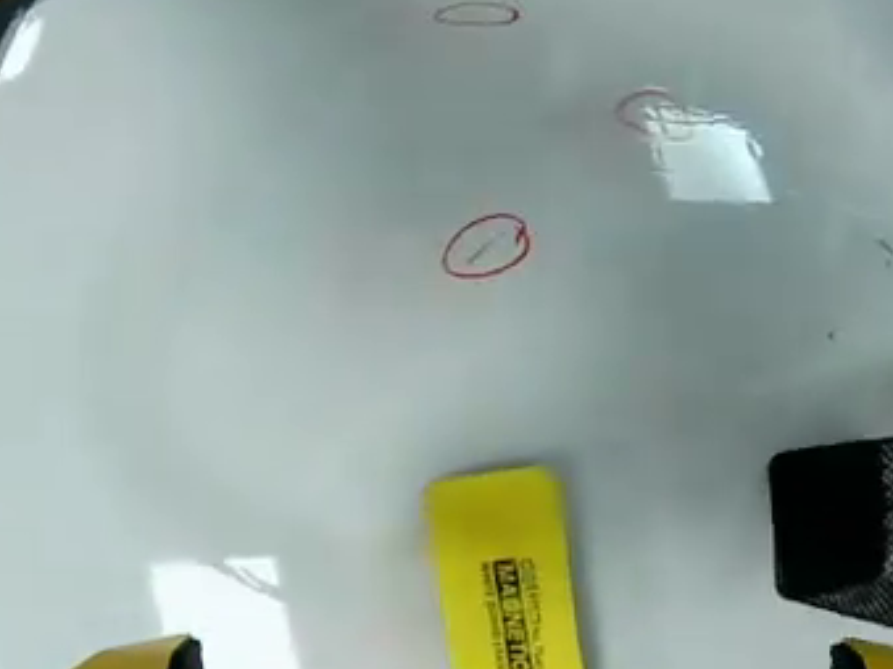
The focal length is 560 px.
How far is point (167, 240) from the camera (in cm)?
21.6
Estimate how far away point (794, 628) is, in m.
0.233
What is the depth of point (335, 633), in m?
0.206
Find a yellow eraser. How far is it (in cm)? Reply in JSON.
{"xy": [499, 522], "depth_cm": 19.6}
